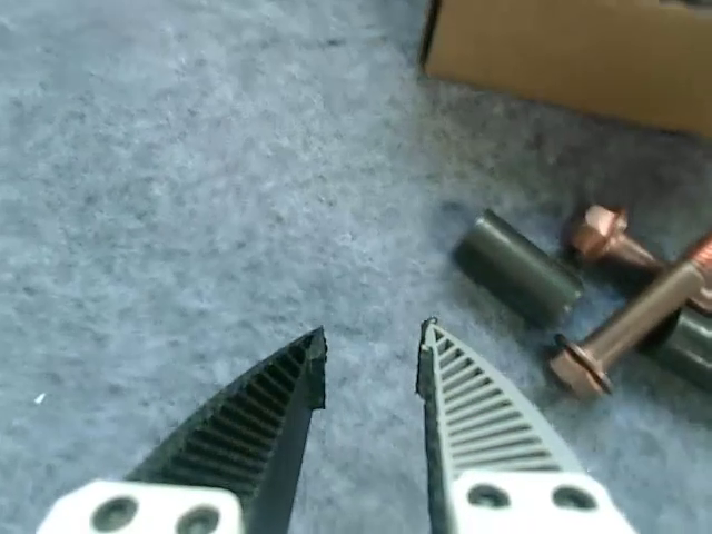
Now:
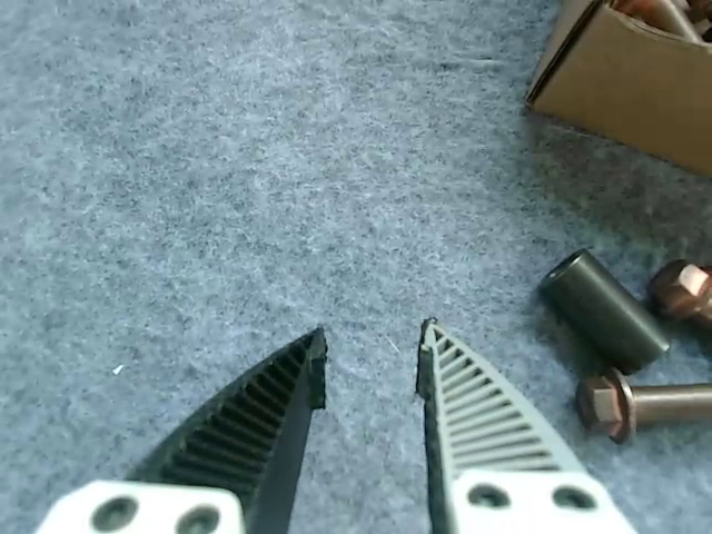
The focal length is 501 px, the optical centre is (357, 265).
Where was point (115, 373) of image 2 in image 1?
[37, 402]
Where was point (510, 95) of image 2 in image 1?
[401, 61]
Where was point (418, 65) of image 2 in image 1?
[304, 44]
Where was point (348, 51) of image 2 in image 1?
[232, 40]
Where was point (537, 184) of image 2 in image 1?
[440, 149]
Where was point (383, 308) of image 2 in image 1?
[301, 297]
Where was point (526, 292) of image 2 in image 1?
[440, 258]
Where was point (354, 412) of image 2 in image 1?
hidden
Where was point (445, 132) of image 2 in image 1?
[340, 109]
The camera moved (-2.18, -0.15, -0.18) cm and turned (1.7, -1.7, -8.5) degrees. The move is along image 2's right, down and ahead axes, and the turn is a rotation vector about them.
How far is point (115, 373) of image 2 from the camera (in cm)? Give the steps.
In image 1: (37, 402)
Lens distortion: small
With the camera's turn undone = (37, 402) rotated by (-1.7, 1.7, 8.5) degrees = (38, 368)
Disparity in x = 38 − 115 = -77 px
Pixels from centre = 38 − 357 = -319 px
Depth = (focal length × move right − pixels from centre × move ahead) ÷ disparity = (501 × (-2.18) − (-319) × (-0.18)) ÷ (-77) = (-1092.18 − 57.42) ÷ (-77) = -1149.6 ÷ (-77) = 14.9 cm
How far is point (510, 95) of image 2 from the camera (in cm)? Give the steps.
In image 1: (401, 61)
Lens distortion: small
With the camera's turn undone = (401, 61) rotated by (-1.7, 1.7, 8.5) degrees = (444, 87)
Disparity in x = 444 − 510 = -66 px
Pixels from centre = 444 − 357 = 87 px
Depth = (focal length × move right − pixels from centre × move ahead) ÷ disparity = (501 × (-2.18) − 87 × (-0.18)) ÷ (-66) = (-1092.18 − (-15.66)) ÷ (-66) = -1076.52 ÷ (-66) = 16.3 cm
